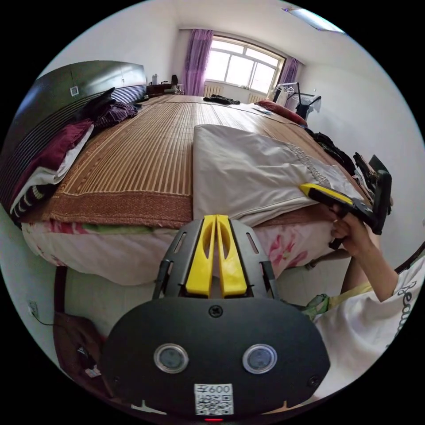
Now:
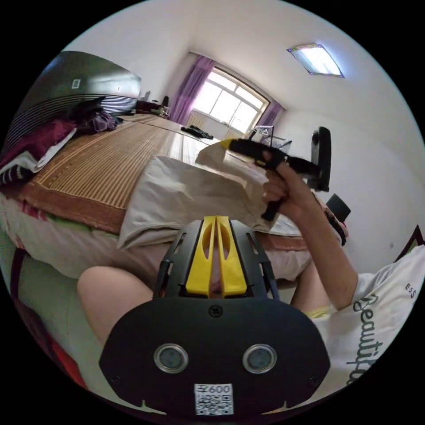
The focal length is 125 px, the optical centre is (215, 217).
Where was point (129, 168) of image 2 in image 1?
[173, 146]
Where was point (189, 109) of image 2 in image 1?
[202, 80]
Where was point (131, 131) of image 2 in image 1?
[155, 112]
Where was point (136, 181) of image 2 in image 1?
[189, 159]
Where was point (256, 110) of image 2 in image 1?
[273, 68]
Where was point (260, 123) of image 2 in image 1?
[282, 81]
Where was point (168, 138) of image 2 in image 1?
[197, 109]
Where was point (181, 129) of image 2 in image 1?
[204, 99]
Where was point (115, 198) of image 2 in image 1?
[172, 183]
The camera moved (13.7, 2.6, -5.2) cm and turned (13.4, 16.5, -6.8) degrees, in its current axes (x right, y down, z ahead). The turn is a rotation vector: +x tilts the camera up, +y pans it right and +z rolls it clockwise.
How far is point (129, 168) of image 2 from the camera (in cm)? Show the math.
Same point in image 1: (173, 146)
Lens distortion: too large to triangulate
Estimated depth ≈ 47.1 cm
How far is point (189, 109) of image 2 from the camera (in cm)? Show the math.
Same point in image 1: (202, 80)
Lens distortion: too large to triangulate
Estimated depth ≈ 411.5 cm
